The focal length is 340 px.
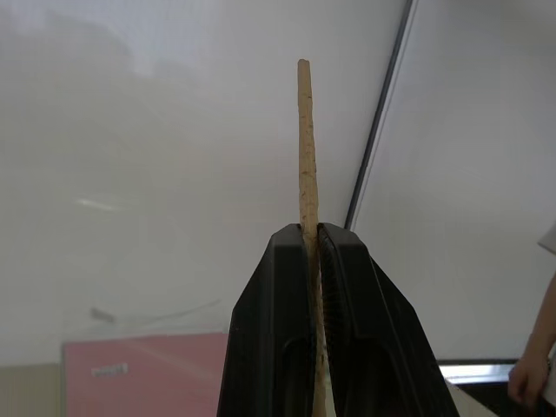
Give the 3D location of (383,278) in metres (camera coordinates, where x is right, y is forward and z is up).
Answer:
(0.022, 0.073, -0.015)

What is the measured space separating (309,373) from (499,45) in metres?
0.97

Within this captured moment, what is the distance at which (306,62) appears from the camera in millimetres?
137

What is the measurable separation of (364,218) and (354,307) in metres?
0.76

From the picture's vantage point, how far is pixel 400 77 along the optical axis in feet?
2.39

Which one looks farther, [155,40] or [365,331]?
[155,40]

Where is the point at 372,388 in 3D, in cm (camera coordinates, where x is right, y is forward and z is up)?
(1.7, 6.2, -3.3)

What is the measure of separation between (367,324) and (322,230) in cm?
3.3

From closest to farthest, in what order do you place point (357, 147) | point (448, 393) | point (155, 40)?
point (448, 393) < point (155, 40) < point (357, 147)

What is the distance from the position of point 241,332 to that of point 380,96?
758mm

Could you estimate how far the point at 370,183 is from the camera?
0.78m

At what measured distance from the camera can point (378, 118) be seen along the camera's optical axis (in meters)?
0.75

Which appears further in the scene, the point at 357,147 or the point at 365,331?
the point at 357,147

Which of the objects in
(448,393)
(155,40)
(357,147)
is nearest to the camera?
(448,393)

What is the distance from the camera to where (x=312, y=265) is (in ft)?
0.30

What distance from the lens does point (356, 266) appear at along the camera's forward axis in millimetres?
71

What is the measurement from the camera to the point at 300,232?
90 mm

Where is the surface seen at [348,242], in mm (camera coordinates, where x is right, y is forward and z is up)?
(16, 78, -8)

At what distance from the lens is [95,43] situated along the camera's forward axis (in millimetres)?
504

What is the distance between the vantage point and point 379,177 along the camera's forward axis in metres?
0.79

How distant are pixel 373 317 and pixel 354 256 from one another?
0.049ft
